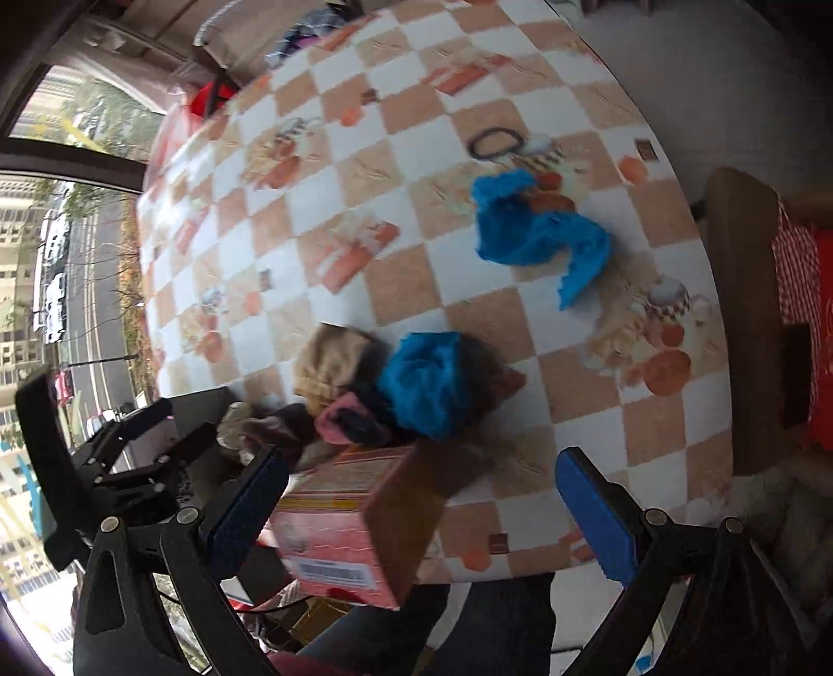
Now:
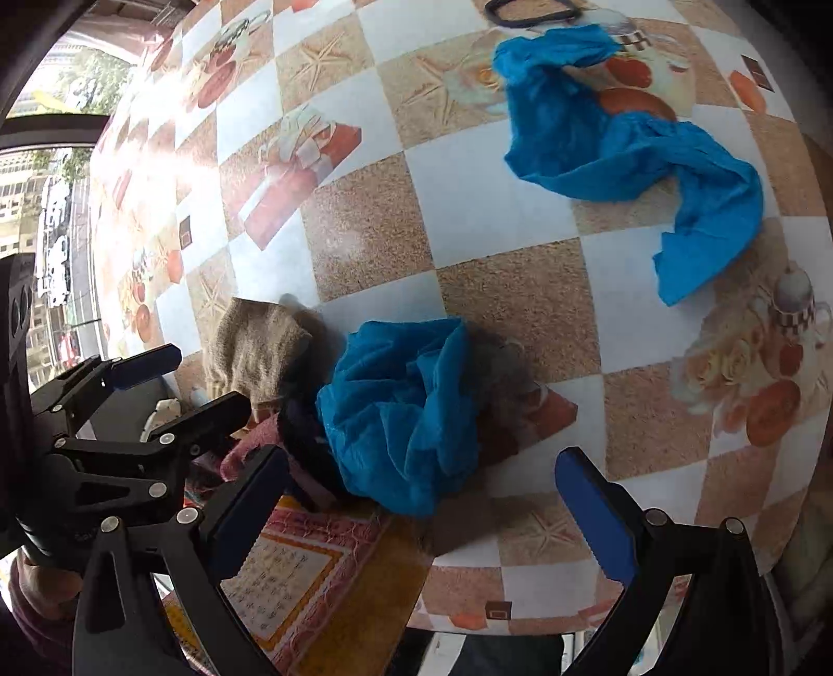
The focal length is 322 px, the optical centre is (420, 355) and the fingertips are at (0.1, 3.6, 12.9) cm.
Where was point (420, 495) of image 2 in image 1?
[444, 420]
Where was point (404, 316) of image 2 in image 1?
[428, 330]
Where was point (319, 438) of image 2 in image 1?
[382, 402]
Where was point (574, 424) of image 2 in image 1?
[525, 386]
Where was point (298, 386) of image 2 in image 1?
[363, 375]
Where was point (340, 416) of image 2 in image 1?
[399, 379]
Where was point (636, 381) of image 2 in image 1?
[558, 358]
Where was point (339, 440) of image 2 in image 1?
[398, 393]
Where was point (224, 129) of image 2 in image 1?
[297, 209]
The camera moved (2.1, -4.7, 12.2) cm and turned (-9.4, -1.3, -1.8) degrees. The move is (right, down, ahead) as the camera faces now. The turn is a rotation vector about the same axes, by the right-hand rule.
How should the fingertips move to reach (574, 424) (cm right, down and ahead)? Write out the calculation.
In image 1: (525, 386)
Lens distortion: significant, but it mostly cancels in the depth
Without the rotation = (525, 386) rotated by (9.4, 1.3, 1.8) degrees = (533, 337)
Parallax in y = 337 - 424 = -87 px
Pixels from centre = 337 - 355 = -18 px
Depth = (focal length * move down - pixels from centre * move ahead) / parallax = (322 * (-4.7) - (-18) * 12.2) / (-87) = (-1513.4 - (-219.6)) / (-87) = -1293.8 / (-87) = 14.9 cm
Right of the camera ~ 8.0 cm
Down from the camera ~ 3.5 cm
Offset = (right, down, depth) - fingertips = (8.0, 3.5, 14.9) - (0.1, 3.6, 12.9) = (7.9, -0.1, 2.0) cm
Between the fingers? no
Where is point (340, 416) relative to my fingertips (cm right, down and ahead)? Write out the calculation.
In image 1: (399, 379)
Lens distortion: small
Without the rotation = (399, 379) rotated by (9.4, 1.3, 1.8) degrees = (406, 326)
Parallax in y = 326 - 416 = -90 px
Pixels from centre = 326 - 355 = -29 px
Depth = (focal length * move down - pixels from centre * move ahead) / parallax = (322 * (-4.7) - (-29) * 12.2) / (-90) = (-1513.4 - (-353.8)) / (-90) = -1159.6 / (-90) = 12.9 cm
Right of the camera = (x - centre x) * depth / focal length = (340 - 420) * 12.9 / 322 = -3.2 cm
Down from the camera = (y - centre y) * depth / focal length = (416 - 355) * 12.9 / 322 = 2.4 cm
Offset = (right, down, depth) - fingertips = (-3.2, 2.4, 12.9) - (0.1, 3.6, 12.9) = (-3.3, -1.2, 0.0) cm
Between the fingers? maybe
